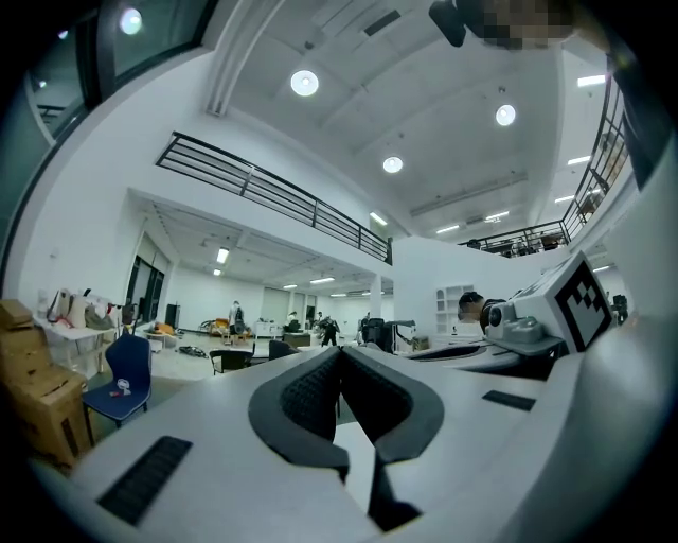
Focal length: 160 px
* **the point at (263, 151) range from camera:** 9.9 feet
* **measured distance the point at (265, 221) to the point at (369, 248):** 10.9 feet
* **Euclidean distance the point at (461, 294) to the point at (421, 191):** 15.0 feet
